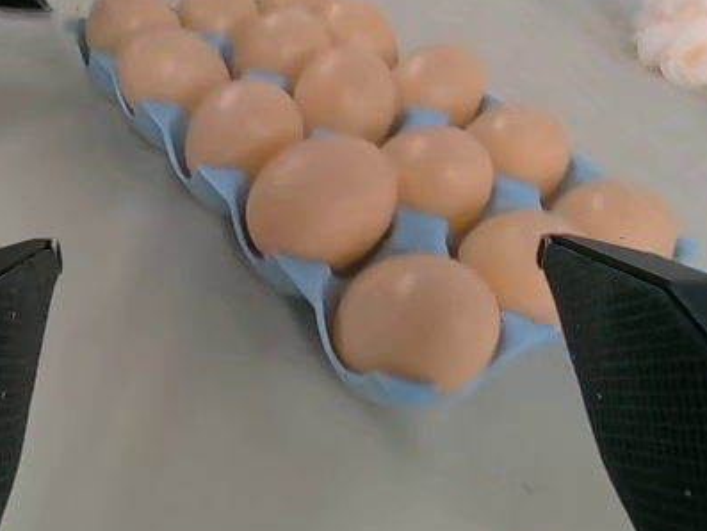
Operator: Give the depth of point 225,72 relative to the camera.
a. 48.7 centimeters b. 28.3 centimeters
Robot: b
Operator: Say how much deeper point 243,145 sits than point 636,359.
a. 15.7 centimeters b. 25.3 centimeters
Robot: a
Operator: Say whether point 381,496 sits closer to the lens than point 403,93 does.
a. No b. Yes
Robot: b
